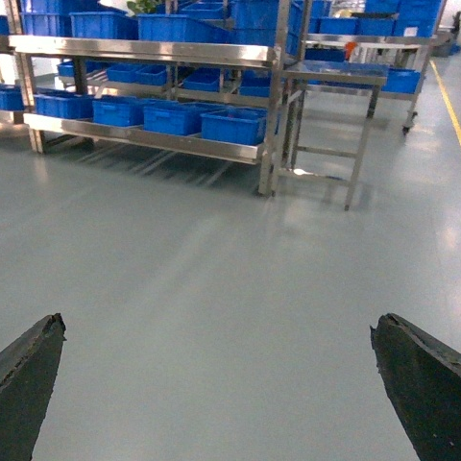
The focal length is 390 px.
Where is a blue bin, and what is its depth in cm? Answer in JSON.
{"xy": [230, 125], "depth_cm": 229.7}
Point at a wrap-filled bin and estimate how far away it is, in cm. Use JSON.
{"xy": [62, 105], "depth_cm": 275.5}
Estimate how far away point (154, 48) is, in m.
2.243
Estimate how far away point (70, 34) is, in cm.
258.4
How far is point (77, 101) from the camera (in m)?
2.796
